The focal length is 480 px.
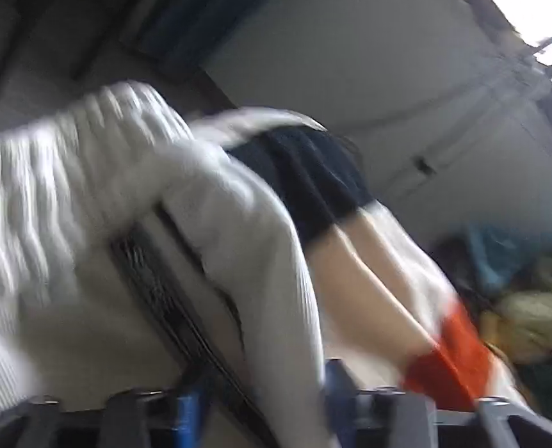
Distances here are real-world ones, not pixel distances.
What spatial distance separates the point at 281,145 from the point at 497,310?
1.02m

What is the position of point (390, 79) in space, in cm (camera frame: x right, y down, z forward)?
(35.5, -45.2, 141.2)

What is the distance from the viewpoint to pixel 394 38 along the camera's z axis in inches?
54.15

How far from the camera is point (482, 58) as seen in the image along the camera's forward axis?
1295 millimetres

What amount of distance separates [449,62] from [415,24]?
154mm

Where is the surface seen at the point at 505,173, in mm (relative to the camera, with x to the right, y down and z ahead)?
(708, -165, 1356)

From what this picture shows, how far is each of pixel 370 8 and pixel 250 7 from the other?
383 mm

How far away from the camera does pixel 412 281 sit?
415mm

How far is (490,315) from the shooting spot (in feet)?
3.80

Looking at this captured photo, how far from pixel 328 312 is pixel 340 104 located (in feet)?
4.11

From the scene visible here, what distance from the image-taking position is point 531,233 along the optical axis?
1370 mm

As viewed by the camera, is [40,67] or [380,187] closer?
[40,67]

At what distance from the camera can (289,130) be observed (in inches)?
16.02

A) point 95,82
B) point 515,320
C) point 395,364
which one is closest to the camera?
point 395,364

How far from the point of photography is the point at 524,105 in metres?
1.27

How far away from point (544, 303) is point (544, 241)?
0.864 feet

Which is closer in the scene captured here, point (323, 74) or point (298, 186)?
point (298, 186)

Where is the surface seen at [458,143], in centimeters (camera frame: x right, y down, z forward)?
(55.7, -25.4, 138.1)

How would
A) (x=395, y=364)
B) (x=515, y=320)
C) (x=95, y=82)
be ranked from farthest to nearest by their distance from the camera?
(x=95, y=82), (x=515, y=320), (x=395, y=364)

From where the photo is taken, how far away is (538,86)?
1213 millimetres

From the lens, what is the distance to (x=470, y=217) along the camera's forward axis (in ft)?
4.68

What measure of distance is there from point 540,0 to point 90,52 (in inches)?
55.79

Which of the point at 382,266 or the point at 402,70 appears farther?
the point at 402,70
